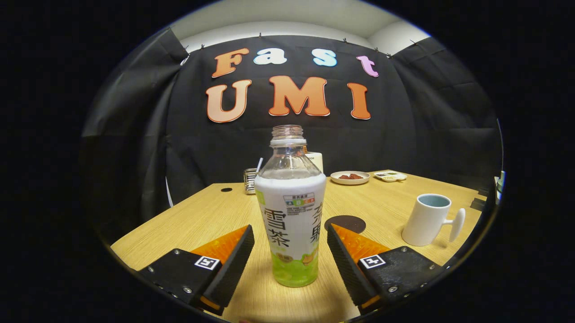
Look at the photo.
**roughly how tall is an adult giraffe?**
about 4.5 to 5.5 metres

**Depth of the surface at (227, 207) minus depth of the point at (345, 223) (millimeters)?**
116 millimetres

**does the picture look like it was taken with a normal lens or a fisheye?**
it looks like a fisheye, since the view is curved and surrounded by black corners.

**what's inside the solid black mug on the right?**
the mug on the right isn't black, it's white on the outside with a bluish inside, and i can't see anything in it.

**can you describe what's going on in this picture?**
a clear plastic bottle with a white and green label stands on a wooden table between two orange-tipped gripper fingers. there's a mug to the right and a few dishes and other items further back. behind it all is a black curtain with big colourful letters on it.

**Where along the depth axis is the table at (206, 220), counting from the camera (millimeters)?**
310 millimetres

